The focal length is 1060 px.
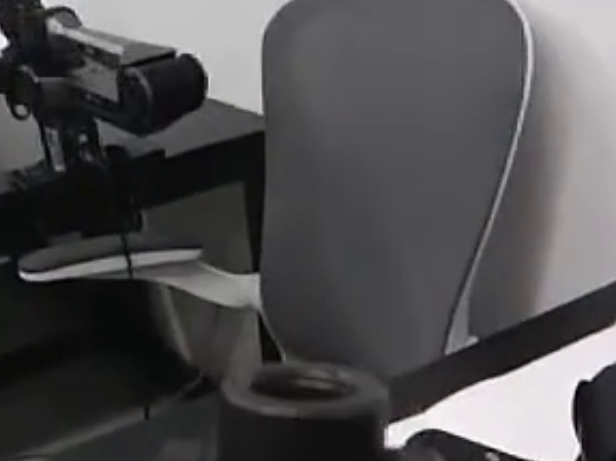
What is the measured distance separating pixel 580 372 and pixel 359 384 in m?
0.800

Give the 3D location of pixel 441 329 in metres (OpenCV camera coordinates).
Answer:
(0.147, 0.109, 1.169)

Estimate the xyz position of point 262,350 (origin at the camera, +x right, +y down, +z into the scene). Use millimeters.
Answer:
(-78, 208, 1827)

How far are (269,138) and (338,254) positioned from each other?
21.0cm

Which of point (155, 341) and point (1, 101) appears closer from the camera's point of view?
point (1, 101)

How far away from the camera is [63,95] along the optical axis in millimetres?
1422

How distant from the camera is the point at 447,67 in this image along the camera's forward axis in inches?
45.73

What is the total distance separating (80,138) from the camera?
4.800 feet

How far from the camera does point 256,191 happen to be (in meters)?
1.660

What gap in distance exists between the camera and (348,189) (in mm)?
1303

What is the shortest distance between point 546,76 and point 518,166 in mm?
119

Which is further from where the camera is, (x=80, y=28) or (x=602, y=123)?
(x=80, y=28)

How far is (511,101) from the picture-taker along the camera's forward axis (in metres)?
1.081

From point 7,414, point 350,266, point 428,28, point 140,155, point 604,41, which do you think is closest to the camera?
point 604,41

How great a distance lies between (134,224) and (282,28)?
35.1 centimetres

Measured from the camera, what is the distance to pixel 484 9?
3.767ft

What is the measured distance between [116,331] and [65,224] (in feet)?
3.664

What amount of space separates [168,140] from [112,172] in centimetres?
16.6

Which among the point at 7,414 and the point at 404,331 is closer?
the point at 404,331

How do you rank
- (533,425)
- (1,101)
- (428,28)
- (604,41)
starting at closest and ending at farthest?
(533,425) → (604,41) → (428,28) → (1,101)

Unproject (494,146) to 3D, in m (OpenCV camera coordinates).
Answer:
(0.192, -0.086, 1.097)

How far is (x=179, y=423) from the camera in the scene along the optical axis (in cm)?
145.6

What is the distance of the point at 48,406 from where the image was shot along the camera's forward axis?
7.724 feet
